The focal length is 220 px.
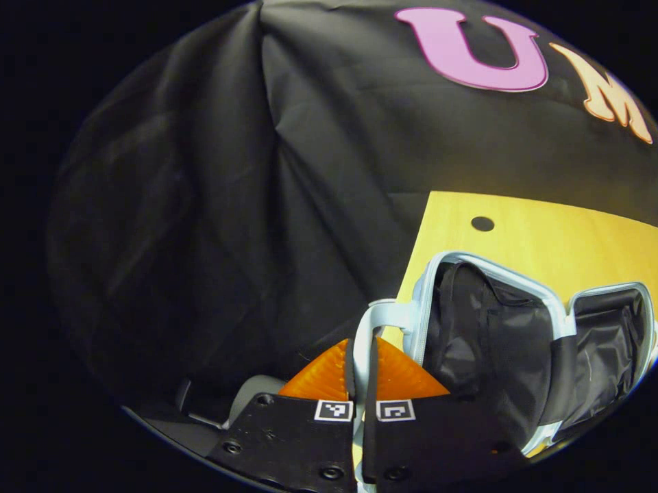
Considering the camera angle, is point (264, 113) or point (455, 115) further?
point (264, 113)

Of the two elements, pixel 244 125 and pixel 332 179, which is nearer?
pixel 244 125

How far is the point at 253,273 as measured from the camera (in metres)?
0.603

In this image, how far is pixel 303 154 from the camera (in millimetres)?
582

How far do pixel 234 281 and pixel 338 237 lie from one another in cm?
36.6

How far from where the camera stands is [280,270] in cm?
65.8

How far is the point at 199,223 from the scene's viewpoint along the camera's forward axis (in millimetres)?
476

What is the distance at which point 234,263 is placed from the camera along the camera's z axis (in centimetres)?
56.2

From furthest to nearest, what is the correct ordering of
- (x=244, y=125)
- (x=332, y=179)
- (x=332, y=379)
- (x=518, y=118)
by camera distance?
(x=332, y=179) > (x=244, y=125) > (x=518, y=118) > (x=332, y=379)

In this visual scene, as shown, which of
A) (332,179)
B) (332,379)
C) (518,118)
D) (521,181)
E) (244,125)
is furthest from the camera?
(332,179)

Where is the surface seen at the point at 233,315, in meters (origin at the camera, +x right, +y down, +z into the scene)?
(-0.291, 0.228, 0.579)

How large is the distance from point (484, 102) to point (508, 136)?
0.102m

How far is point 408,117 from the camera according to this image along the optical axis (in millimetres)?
382

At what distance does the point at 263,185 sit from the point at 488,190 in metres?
0.584

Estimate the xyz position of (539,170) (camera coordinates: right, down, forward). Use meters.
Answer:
(0.473, -0.209, 0.301)

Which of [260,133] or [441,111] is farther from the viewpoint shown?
[260,133]

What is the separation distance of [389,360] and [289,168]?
59.2 cm

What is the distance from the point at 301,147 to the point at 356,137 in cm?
16.4

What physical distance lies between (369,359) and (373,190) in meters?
0.566

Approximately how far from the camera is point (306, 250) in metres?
0.675

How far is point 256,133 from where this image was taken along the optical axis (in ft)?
1.567

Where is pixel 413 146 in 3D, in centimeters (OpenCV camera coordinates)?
(18.9, -27.2, 43.9)

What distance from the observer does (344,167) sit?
57.5 centimetres
